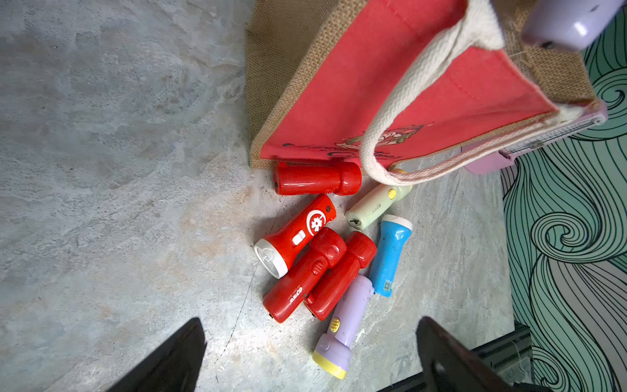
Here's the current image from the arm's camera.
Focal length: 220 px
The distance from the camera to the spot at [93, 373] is 20.0 centimeters.
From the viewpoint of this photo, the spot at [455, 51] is 10.8 centimeters away.
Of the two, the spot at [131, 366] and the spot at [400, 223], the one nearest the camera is the spot at [131, 366].
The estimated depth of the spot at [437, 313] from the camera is 42.2 centimeters.
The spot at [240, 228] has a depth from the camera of 27.1 centimeters.
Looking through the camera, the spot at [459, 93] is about 14.6 centimeters away.
